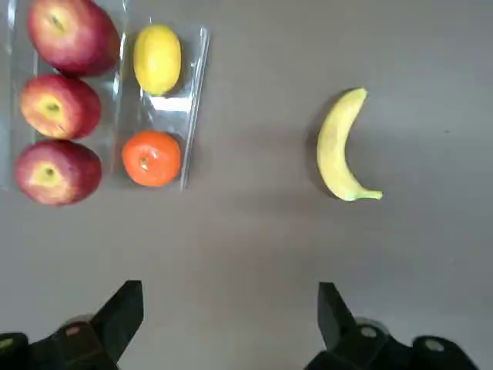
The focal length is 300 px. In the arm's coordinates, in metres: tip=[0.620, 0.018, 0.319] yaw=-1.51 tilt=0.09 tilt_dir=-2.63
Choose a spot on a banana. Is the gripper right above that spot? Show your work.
Banana: at (340, 180)
Going straight down, the gripper lands at: (238, 179)
Gap right in the picture ≈ 0.155 m
Gap up in the picture ≈ 0.002 m
Picture right, in the arm's axes = (cos(yaw), sin(yaw)) = (cos(-1.51), sin(-1.51)) = (0.061, -0.998)
Picture up, in the arm's axes = (-sin(yaw), cos(yaw)) = (0.998, 0.061)
Move = gap right × picture right + gap up × picture up = 0.155 × (0.061, -0.998) + 0.002 × (0.998, 0.061) = (0.011, -0.155) m
Target = tip + move = (0.620, 0.018) + (0.011, -0.155) = (0.631, -0.137) m
Distance to move = √(0.011² + (-0.155)²) = 0.155 m
Lined up (within 0.02 m)? 0.155 ≥ 0.02, so no
